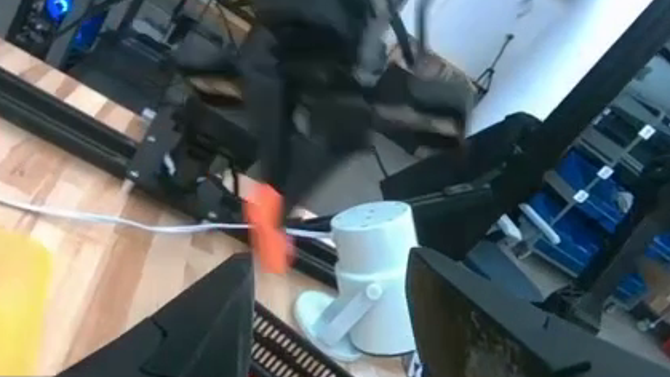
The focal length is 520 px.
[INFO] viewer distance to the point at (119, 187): 23.8 inches
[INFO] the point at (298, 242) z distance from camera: 29.1 inches
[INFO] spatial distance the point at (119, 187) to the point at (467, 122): 18.2 inches
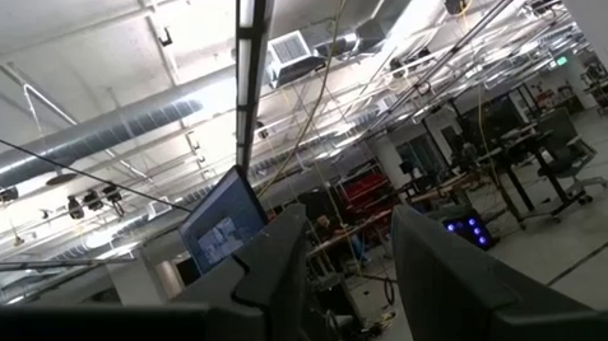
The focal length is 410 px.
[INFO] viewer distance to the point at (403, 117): 224.4 inches
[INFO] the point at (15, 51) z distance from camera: 109.8 inches
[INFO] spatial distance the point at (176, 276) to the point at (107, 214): 47.8 inches
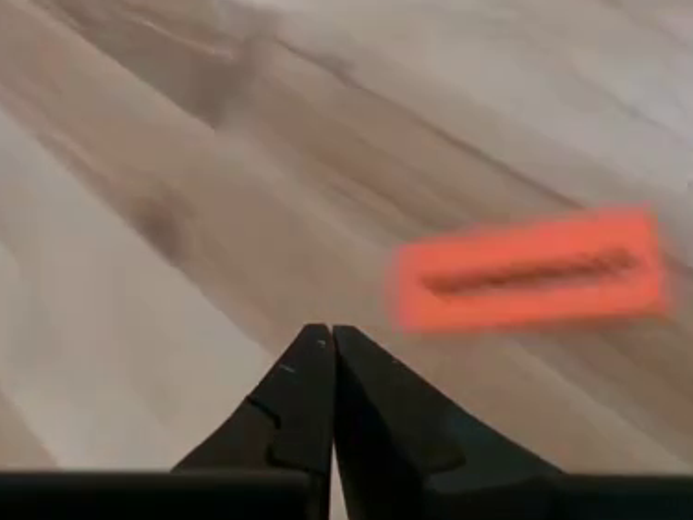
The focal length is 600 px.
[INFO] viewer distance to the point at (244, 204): 7.0 inches
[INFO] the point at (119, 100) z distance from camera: 7.9 inches
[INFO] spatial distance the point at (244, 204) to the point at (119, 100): 2.6 inches
